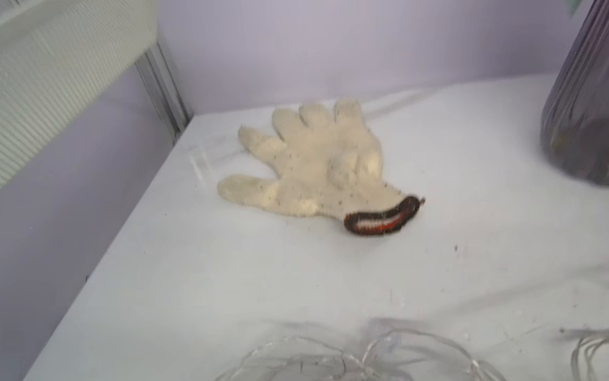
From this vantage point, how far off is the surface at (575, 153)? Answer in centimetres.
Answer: 26.2 cm, roughly.
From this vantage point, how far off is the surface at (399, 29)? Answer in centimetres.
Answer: 41.9 cm, roughly.
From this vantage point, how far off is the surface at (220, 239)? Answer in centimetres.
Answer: 30.1 cm, roughly.
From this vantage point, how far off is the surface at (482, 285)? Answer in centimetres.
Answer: 22.4 cm, roughly.
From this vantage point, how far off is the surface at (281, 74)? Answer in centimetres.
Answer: 47.0 cm, roughly.
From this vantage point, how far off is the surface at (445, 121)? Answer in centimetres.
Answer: 36.1 cm, roughly.
